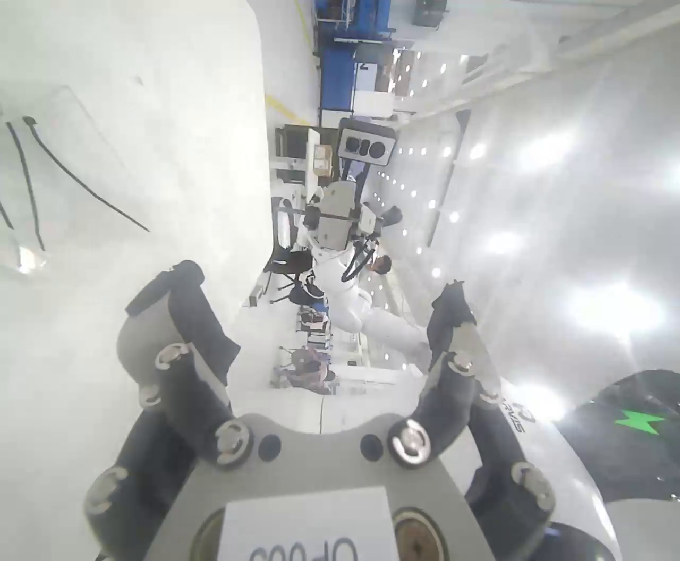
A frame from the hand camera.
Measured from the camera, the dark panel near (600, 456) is 40.6 centimetres away.
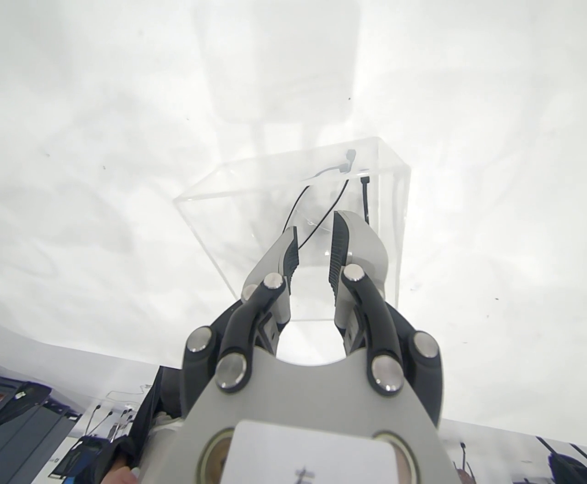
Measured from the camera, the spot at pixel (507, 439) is 251.0 centimetres away.
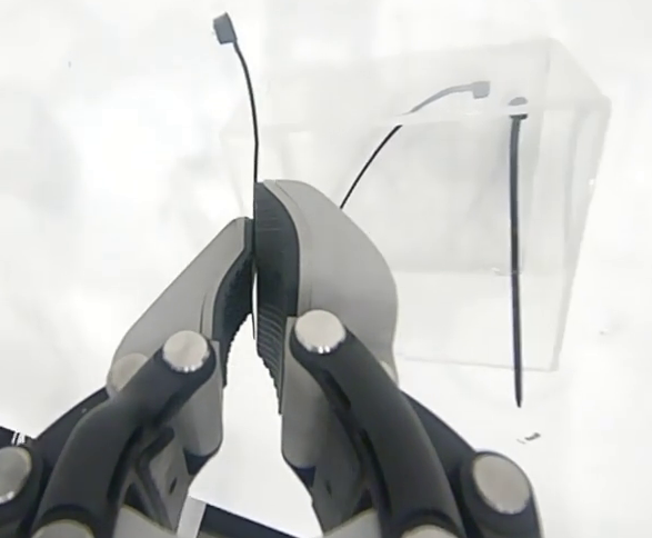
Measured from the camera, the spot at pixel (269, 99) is 16.5 centimetres away.
